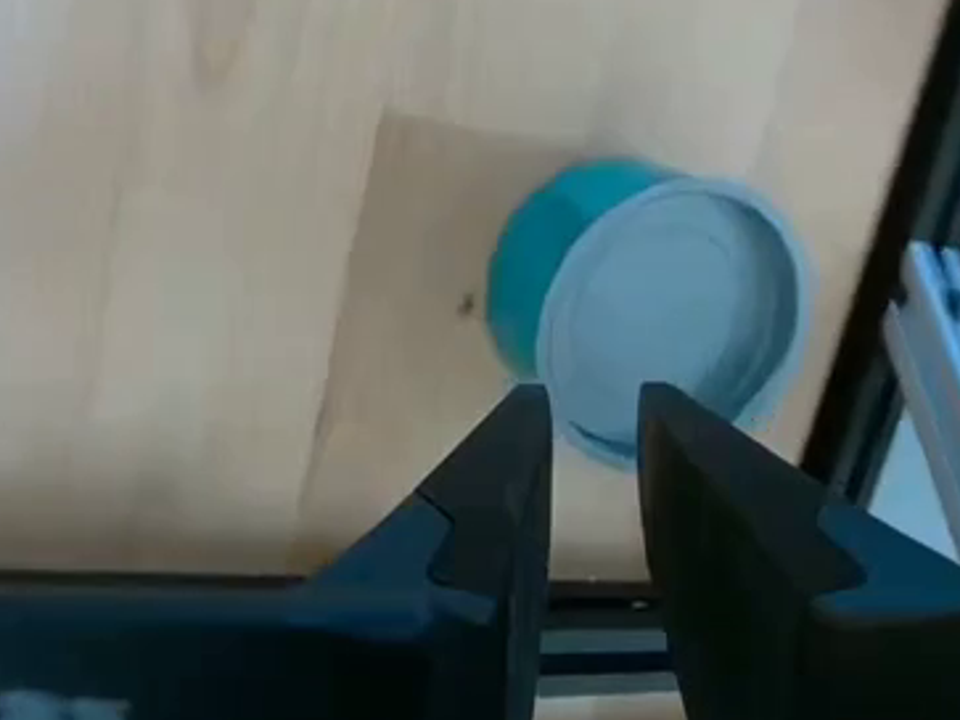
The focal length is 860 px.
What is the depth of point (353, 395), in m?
0.193
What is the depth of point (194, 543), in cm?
18.8
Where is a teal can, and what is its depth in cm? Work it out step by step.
Position in the image: (646, 279)
Edges: (495, 348), (801, 253)
Apparent size = sqrt((801 - 495)**2 + (348 - 253)**2) = 320 px
Actual size ~ 6.9 cm
Depth = focal length * actual size / apparent size = 860 * 6.9 / 320 = 18.5 cm
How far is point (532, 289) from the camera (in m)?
0.176
